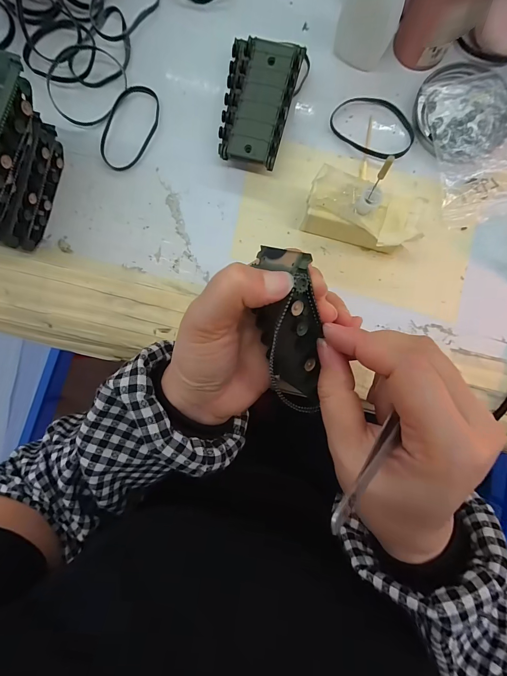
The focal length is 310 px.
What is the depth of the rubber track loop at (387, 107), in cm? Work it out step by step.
Edge pixels: (330, 128), (412, 128)
True size ≈ 6.9 cm
Size in the image = 412 - 330 = 82 px
Distance from the camera = focal length * true size / size in the image = 310 * 6.9 / 82 = 26.1 cm
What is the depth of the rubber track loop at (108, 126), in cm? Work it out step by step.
Edge pixels: (150, 88), (110, 168)
True size ≈ 7.5 cm
Size in the image = sqrt((150 - 110)^2 + (168 - 88)^2) = 89 px
Distance from the camera = focal length * true size / size in the image = 310 * 7.5 / 89 = 26.1 cm
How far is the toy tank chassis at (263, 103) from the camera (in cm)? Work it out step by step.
Edge pixels: (271, 40), (249, 162)
True size ≈ 9.8 cm
Size in the image = sqrt((271 - 249)^2 + (162 - 40)^2) = 124 px
Distance from the camera = focal length * true size / size in the image = 310 * 9.8 / 124 = 24.5 cm
